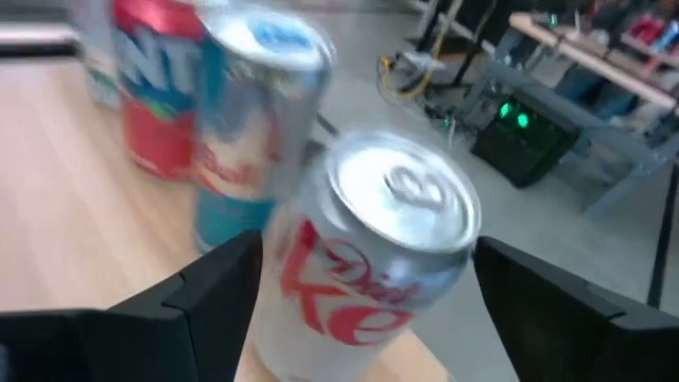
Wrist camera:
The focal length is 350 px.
Query: Two claims: the silver can seen at (373,232) is to the left of the slim can seen at (267,52), or the silver can seen at (373,232) is to the right of the slim can seen at (267,52), from the camera's view. Which direction appears in the true claim: left or right?
Result: right
Query: Adding atmospheric haze in post, where far objects fade toward gray, which of the silver can seen at (373,232) or the red Fanta can seen at (156,24) would keep more of its original color?
Result: the silver can
Query: If the slim can seen at (267,52) got shoved toward the red Fanta can seen at (156,24), would it move to the right from the camera's view?
Result: no
Query: If the two objects were actually the same size, which would look bigger in the image, the silver can seen at (373,232) or the red Fanta can seen at (156,24)?
Result: the silver can
